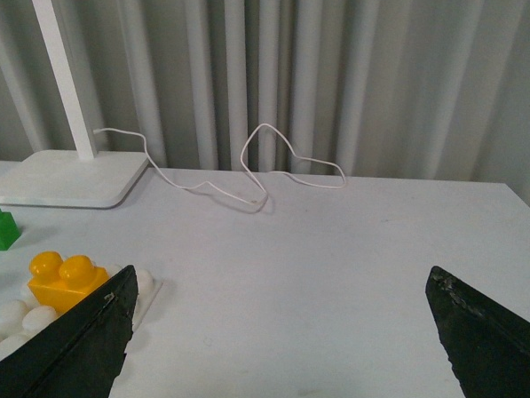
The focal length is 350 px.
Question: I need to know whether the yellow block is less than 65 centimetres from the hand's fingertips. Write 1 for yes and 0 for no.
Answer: 1

